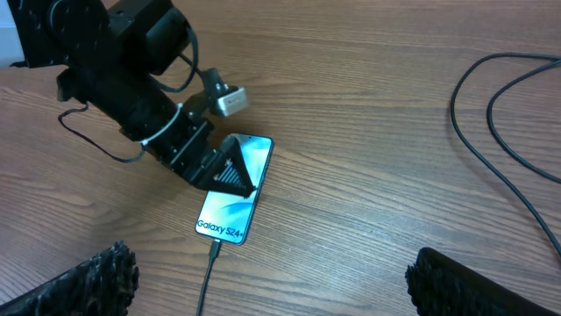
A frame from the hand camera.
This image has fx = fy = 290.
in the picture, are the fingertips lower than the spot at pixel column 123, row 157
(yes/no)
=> Yes
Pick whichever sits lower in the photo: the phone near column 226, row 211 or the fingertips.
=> The fingertips
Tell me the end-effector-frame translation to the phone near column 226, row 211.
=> Left 7 cm, down 16 cm and forward 25 cm
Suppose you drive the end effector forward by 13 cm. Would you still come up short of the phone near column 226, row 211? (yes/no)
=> Yes
